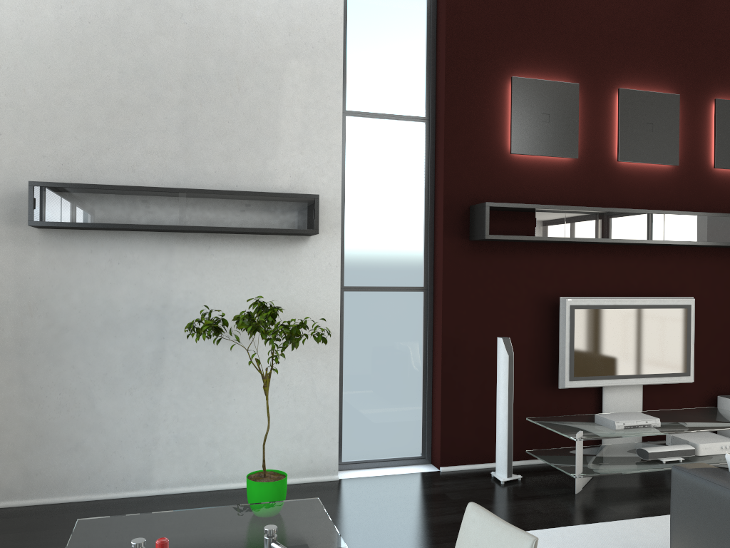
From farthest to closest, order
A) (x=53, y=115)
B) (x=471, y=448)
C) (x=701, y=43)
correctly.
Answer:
(x=701, y=43), (x=471, y=448), (x=53, y=115)

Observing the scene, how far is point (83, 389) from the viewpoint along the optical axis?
15.2 feet

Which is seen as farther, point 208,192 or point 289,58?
point 289,58

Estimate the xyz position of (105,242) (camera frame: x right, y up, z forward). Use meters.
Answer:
(-1.92, 0.23, 4.67)

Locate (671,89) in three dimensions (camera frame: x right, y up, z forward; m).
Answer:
(2.94, 1.77, 6.07)

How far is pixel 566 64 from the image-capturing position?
226 inches

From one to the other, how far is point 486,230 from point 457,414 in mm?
1607

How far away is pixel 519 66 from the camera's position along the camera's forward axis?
5615 mm

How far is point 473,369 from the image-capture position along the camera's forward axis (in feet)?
18.1

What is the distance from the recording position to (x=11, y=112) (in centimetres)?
450

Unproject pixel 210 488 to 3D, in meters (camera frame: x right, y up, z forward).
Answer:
(-1.19, -1.65, 4.87)

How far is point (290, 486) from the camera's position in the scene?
16.4ft

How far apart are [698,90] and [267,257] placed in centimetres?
449

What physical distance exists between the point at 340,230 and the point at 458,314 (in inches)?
49.8

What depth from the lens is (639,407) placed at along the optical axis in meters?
5.90

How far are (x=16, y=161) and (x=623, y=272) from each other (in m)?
5.17

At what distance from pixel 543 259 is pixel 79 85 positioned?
4.04 meters

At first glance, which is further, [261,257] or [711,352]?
[711,352]

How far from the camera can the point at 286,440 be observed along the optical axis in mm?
5056

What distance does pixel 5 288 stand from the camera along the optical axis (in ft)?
14.7

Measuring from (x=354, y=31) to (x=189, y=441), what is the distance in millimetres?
3629

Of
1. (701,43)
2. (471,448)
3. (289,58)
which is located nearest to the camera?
(289,58)
